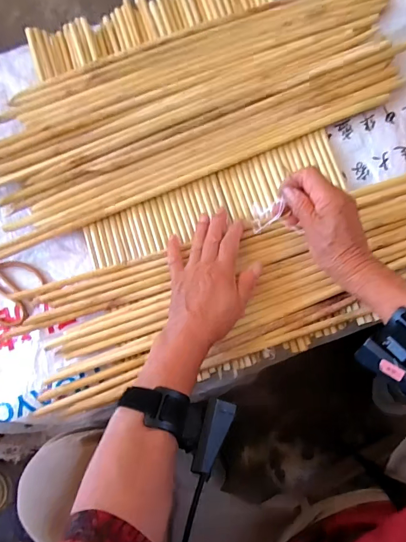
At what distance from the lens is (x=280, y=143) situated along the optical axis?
475mm

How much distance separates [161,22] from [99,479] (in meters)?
0.532

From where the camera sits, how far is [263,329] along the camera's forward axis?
1.343 feet

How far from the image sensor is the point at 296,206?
14.91 inches

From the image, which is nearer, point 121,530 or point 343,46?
point 121,530

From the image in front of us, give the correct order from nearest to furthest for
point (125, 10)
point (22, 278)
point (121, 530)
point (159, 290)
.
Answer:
point (121, 530)
point (159, 290)
point (22, 278)
point (125, 10)

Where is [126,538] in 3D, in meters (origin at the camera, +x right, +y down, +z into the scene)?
(-0.052, 0.182, 0.232)

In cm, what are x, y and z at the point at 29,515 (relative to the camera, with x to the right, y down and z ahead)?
(-14.9, 21.2, 31.0)

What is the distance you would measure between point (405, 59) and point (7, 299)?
1.869ft

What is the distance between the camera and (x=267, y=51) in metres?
0.488

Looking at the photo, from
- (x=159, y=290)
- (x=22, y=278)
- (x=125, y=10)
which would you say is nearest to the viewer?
(x=159, y=290)

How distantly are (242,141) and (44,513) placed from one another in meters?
0.442

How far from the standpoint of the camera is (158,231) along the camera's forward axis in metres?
0.479

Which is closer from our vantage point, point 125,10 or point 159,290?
point 159,290

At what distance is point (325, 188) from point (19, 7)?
3.024 feet

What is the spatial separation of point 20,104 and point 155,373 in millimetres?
389

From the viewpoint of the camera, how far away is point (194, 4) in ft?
1.768

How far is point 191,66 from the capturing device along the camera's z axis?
0.501 meters

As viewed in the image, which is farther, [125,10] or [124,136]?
[125,10]

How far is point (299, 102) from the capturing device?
47.1cm

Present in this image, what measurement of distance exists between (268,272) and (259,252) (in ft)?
0.085

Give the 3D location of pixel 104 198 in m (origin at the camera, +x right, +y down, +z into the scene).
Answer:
(-0.113, -0.079, 0.485)

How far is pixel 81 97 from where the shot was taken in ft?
1.678
